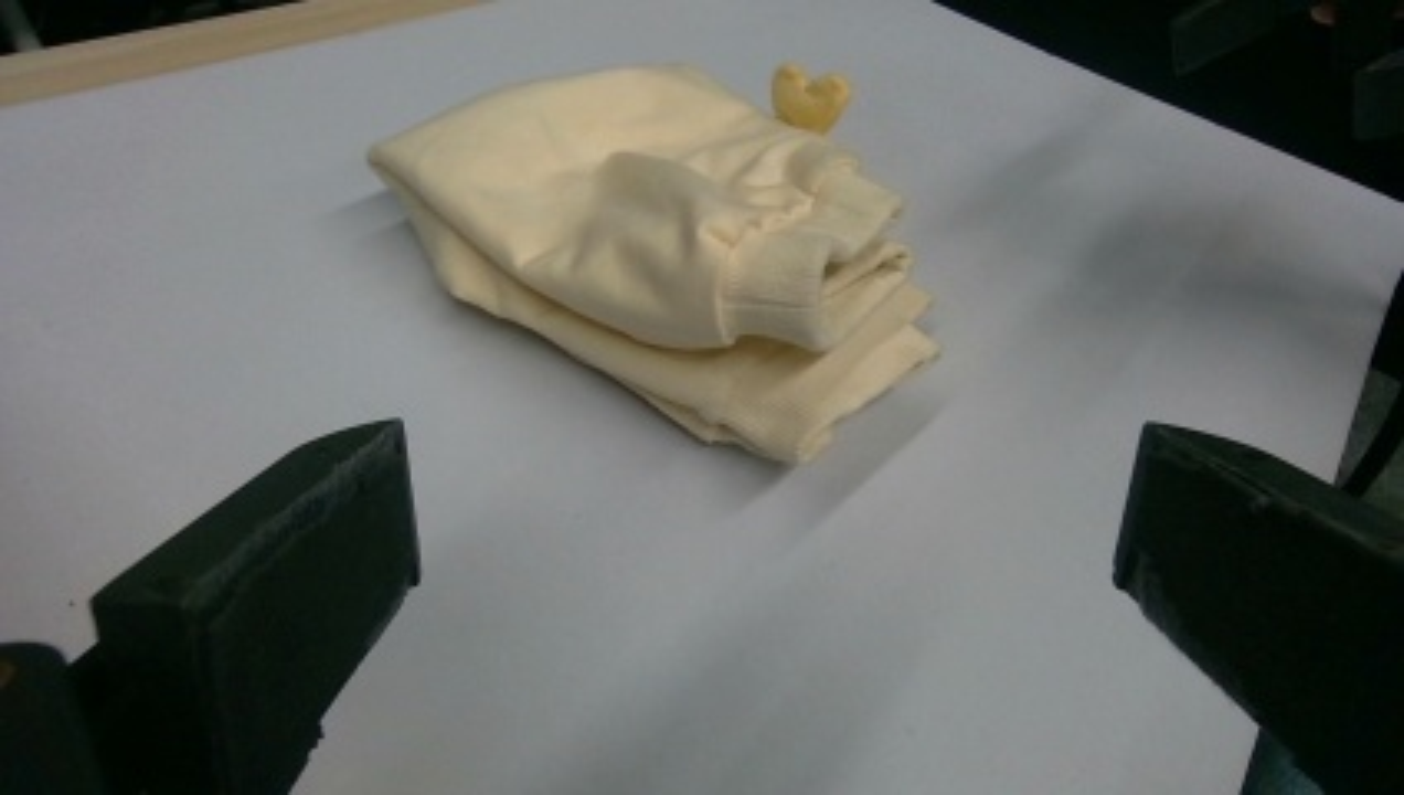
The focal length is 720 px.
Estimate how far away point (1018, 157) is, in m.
0.41
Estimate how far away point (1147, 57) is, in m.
0.56
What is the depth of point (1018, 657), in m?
0.21
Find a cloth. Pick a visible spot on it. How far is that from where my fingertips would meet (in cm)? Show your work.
Where the fingertips would meet: pixel (763, 445), depth ~ 11.4 cm
Cloth: pixel (657, 223), depth ~ 21.9 cm
Ahead = object depth - fingertip depth = 21.9 - 11.4 = 10.5 cm
Right of the fingertips ~ -2.3 cm
Down from the fingertips ~ -6.1 cm
Straight-line distance = sqrt(ahead**2 + right**2 + down**2) = sqrt(10.5**2 + (-2.3)**2 + (-6.1)**2) = 12.4 cm
